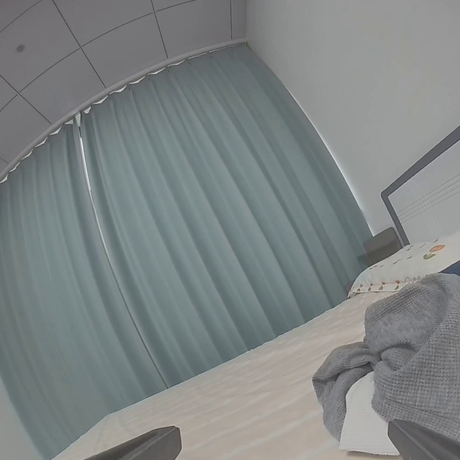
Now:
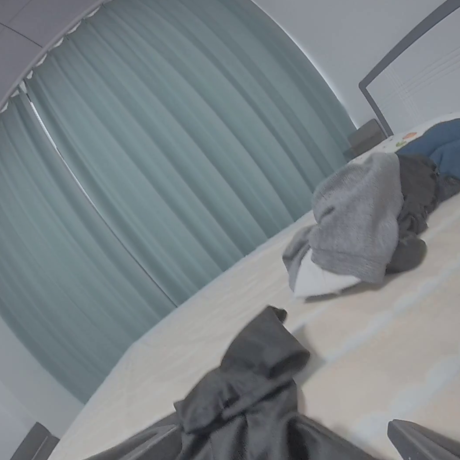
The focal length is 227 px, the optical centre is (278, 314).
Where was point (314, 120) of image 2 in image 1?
[334, 223]
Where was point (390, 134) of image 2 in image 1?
[406, 243]
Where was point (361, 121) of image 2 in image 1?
[379, 228]
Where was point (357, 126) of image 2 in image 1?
[373, 233]
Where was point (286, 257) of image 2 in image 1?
[317, 380]
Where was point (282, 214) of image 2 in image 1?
[293, 311]
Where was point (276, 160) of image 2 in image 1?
[294, 257]
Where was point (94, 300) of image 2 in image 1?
[82, 354]
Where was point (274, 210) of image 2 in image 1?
[285, 306]
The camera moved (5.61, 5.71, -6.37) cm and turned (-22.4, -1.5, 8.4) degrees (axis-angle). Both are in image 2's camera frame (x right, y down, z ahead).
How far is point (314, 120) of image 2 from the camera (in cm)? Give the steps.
Match in image 1: (334, 223)
Lens distortion: too large to triangulate
Estimated depth ≈ 118.7 cm
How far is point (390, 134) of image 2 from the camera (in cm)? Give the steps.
Match in image 1: (406, 243)
Lens distortion: too large to triangulate
Estimated depth ≈ 93.5 cm
